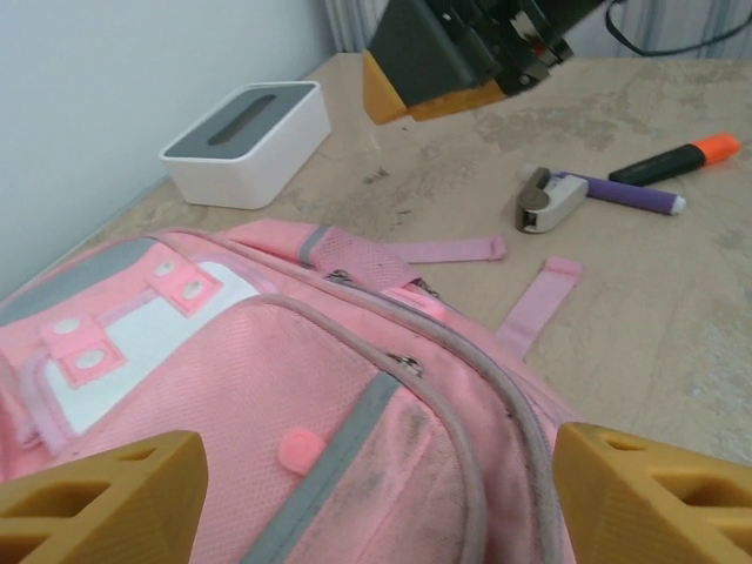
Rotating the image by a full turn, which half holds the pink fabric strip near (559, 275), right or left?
right
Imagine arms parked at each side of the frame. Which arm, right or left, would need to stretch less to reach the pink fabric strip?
right
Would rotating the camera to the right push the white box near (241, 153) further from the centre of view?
yes
